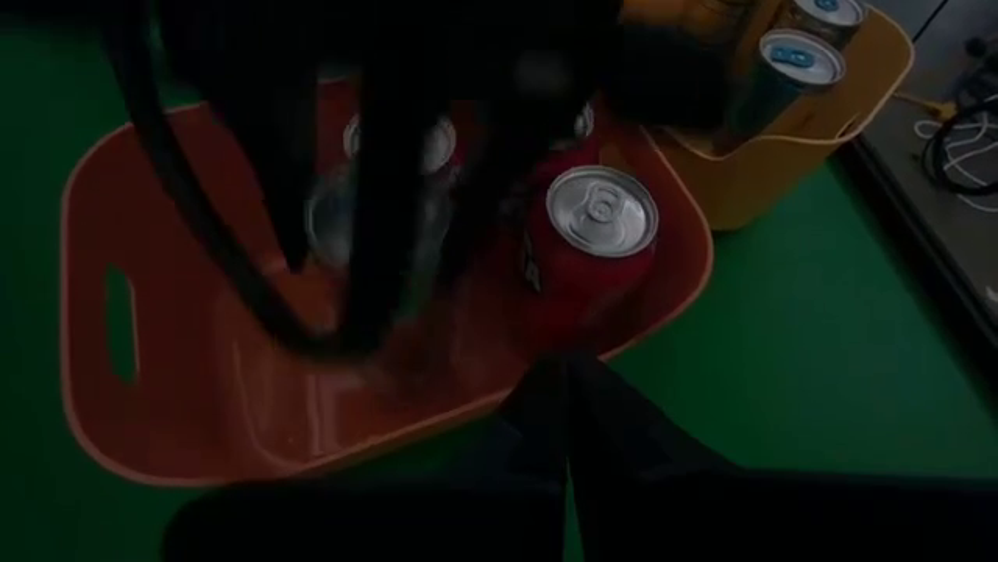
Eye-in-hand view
Question: the red can broader than 10 cm
True or false?
Answer: false

Question: Estimate the actual length of the red can. Use cm.
Answer: approximately 9.2 cm

